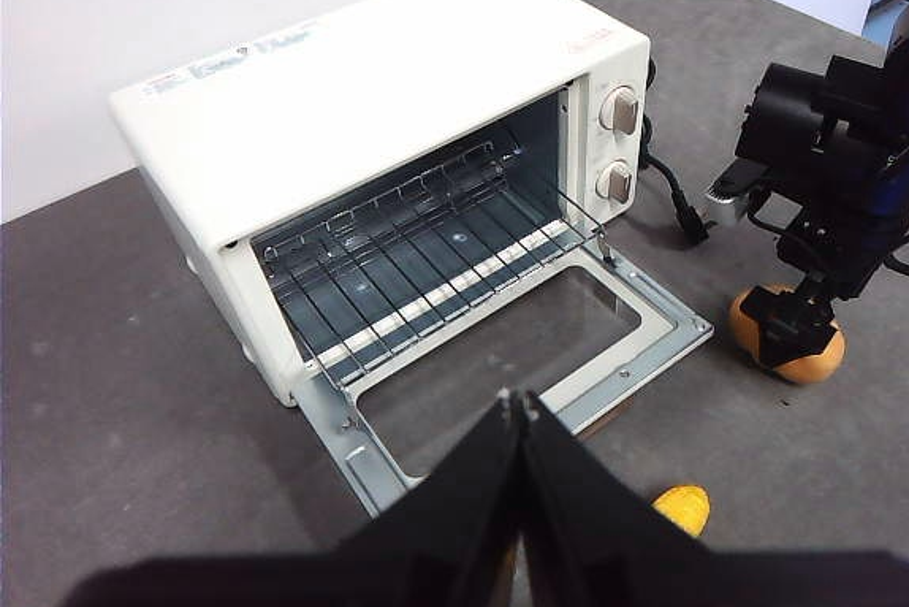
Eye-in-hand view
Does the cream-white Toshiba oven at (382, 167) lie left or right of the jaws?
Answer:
Left.
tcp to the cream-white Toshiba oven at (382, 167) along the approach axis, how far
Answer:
Around 35.6 cm.
